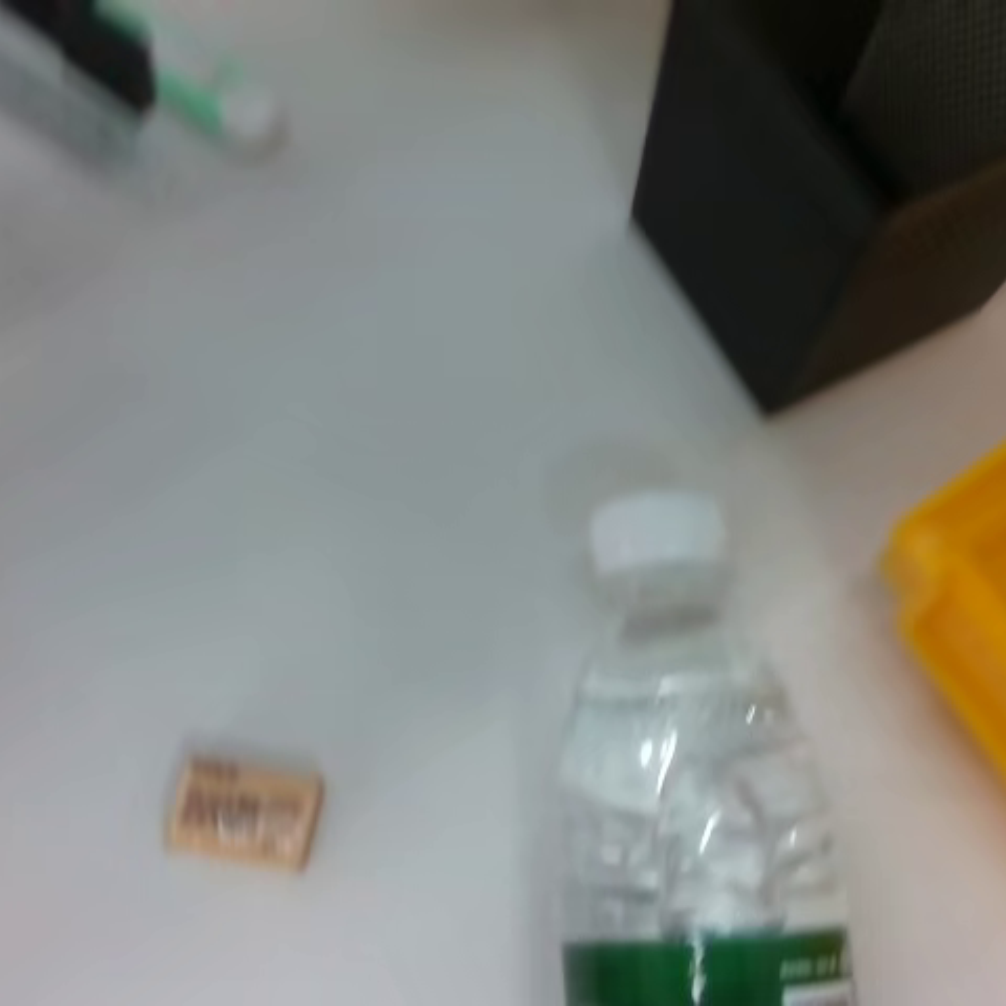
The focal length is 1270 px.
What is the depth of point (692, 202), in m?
0.304
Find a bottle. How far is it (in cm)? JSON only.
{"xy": [680, 797], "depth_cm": 26.5}
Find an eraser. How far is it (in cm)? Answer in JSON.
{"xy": [244, 810], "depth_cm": 29.0}
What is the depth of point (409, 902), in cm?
29.5
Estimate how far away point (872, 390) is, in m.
0.337
